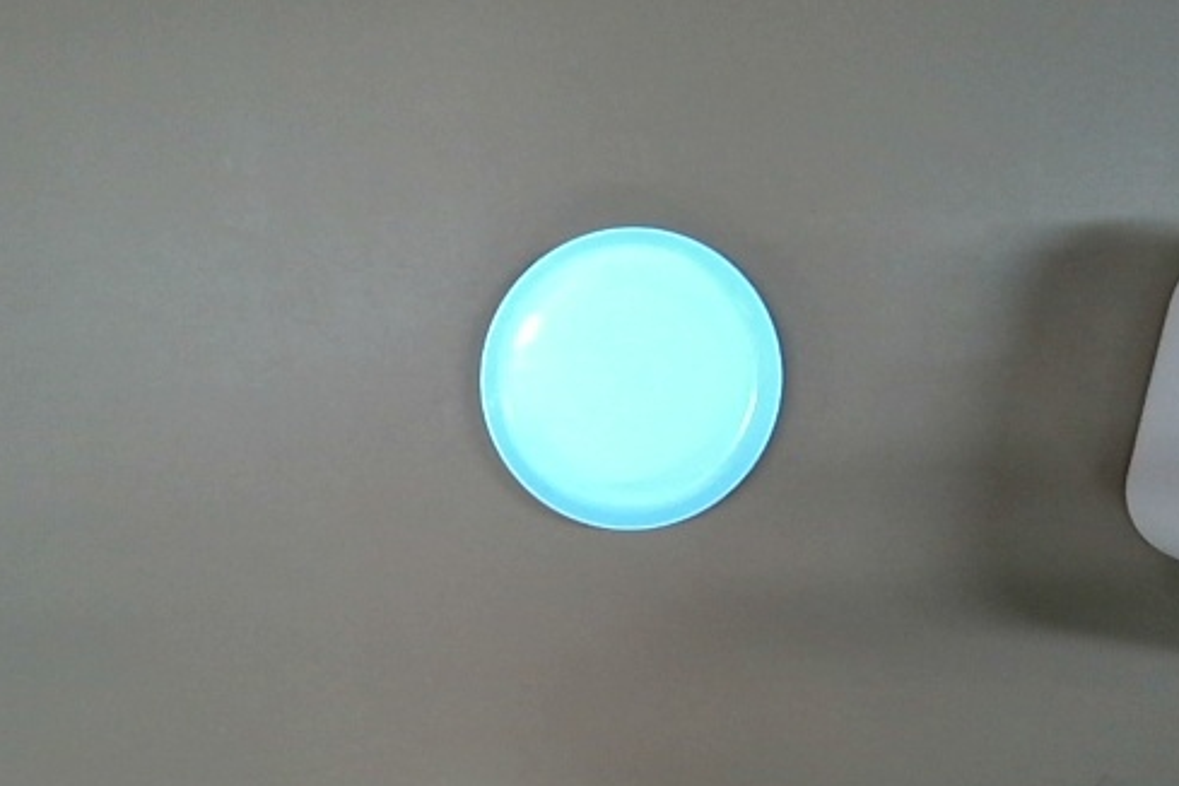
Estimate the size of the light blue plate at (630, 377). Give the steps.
Real size ~ 18.7 cm
Edge pixels: (583, 522), (679, 234)
Apparent size = sqrt((679 - 583)**2 + (522 - 234)**2) = 304 px
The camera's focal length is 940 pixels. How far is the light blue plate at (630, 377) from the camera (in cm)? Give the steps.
Depth = focal length * real size / apparent size = 940 * 18.7 / 304 = 57.8 cm
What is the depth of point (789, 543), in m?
0.607
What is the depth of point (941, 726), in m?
0.618
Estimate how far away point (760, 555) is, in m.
0.610
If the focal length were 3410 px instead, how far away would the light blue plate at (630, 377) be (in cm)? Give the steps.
Depth = focal length * real size / apparent size = 3410 * 18.7 / 304 = 209.8 cm
